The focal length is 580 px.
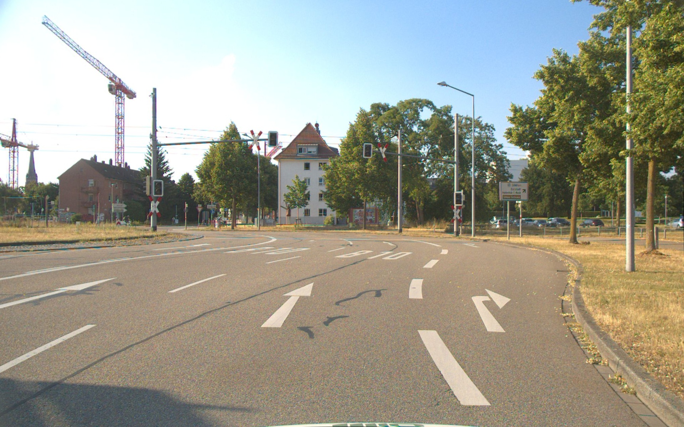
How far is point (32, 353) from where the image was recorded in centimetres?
612

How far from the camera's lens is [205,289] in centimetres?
1130

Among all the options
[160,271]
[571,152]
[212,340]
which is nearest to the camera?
[212,340]

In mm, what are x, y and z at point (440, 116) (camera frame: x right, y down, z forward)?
(9922, -9451, 61168)

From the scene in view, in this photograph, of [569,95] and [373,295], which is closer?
[373,295]

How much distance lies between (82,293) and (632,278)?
1158 cm

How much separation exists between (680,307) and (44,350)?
8802mm

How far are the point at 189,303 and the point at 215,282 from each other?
2.72m

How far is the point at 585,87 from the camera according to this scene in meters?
20.1

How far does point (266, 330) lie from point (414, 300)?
3493 mm

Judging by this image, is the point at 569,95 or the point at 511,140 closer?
the point at 569,95

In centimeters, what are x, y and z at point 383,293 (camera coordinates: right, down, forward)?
(69, 154, 1109)

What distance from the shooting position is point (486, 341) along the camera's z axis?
6990mm

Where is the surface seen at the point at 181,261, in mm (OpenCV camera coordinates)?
(-4906, 1457, 16960)

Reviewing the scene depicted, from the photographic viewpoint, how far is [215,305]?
950cm

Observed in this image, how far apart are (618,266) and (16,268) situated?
52.8ft

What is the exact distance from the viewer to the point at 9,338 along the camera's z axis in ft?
22.8

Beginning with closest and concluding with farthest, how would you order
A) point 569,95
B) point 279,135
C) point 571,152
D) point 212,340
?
1. point 212,340
2. point 569,95
3. point 571,152
4. point 279,135

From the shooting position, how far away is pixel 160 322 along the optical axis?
26.0 feet

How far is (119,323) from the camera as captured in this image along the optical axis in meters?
7.97

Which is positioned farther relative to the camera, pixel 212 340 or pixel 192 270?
pixel 192 270

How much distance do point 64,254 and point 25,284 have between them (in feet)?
26.9

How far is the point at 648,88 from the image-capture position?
12.8 m
